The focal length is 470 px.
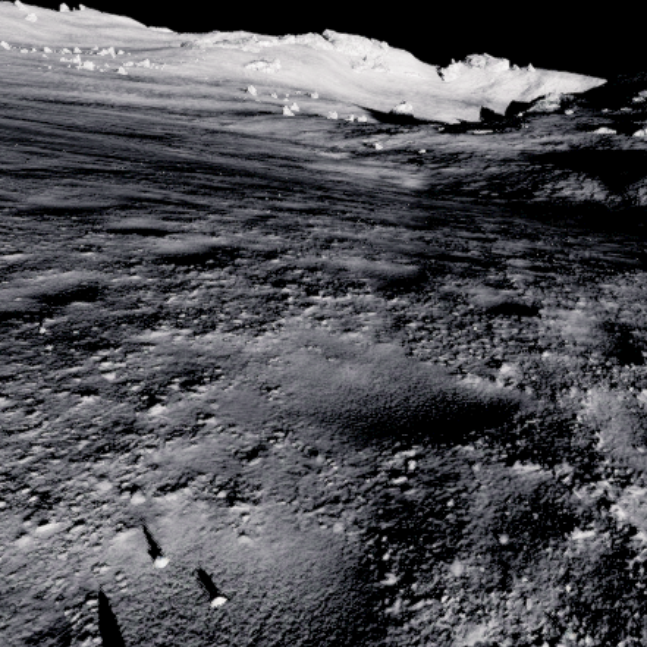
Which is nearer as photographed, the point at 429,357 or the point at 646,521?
the point at 646,521

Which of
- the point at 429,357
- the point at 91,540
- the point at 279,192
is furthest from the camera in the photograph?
the point at 279,192

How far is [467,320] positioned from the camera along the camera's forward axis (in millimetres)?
4209

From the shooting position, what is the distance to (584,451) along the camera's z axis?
2.59m

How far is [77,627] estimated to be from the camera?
1468mm

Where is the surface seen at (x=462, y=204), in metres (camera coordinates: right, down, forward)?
(5.04, -4.29, 16.46)

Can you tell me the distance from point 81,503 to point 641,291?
22.7ft

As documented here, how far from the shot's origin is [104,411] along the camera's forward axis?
7.81ft

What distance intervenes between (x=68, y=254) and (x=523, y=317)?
4277mm

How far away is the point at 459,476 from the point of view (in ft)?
7.47

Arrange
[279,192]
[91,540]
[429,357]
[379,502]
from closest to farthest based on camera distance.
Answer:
[91,540] → [379,502] → [429,357] → [279,192]

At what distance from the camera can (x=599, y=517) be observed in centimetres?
214

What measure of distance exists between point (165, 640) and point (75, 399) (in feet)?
4.46

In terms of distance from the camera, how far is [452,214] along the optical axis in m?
11.5

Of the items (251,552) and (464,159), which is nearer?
(251,552)

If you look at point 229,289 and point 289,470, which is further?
point 229,289

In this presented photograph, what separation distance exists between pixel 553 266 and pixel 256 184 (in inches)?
277

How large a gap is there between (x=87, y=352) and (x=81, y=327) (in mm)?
348

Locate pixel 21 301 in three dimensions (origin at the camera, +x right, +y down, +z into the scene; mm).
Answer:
(-2072, -161, 3343)

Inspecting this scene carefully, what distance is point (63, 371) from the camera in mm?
2642

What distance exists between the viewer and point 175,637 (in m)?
1.48

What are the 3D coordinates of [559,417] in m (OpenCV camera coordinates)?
(1.48, 0.58, 2.88)

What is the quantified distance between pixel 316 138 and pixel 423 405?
43.9m
